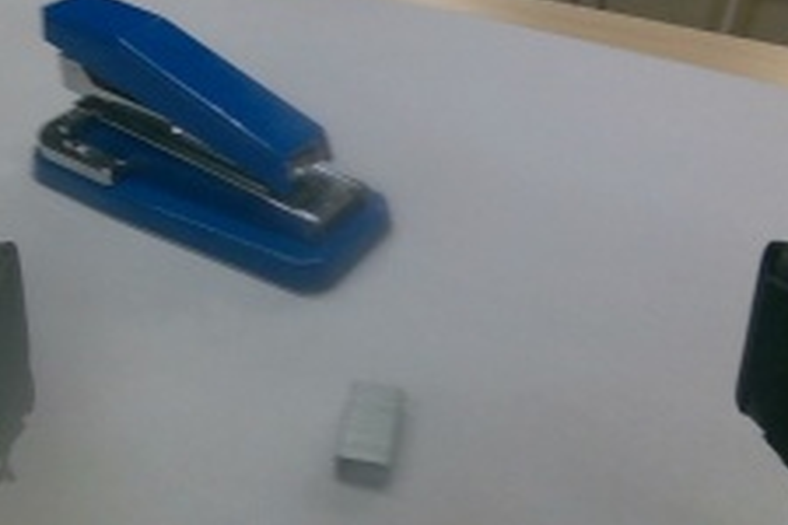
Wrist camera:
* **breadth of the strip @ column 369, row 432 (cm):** 1.5
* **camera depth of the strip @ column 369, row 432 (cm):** 18.7
